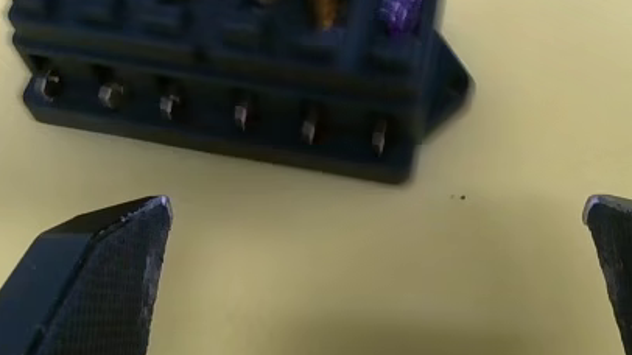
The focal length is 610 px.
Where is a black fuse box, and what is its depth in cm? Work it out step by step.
Location: (161, 33)
Opposite edges: (13, 2), (471, 82)
Apparent size = √((471 - 13)² + (82 - 2)²) = 465 px
Actual size ≈ 10.0 cm
Distance = focal length × actual size / apparent size = 610 × 10.0 / 465 = 13.1 cm
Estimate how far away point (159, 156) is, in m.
0.146
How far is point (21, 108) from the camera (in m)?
0.154
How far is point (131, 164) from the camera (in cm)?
14.5
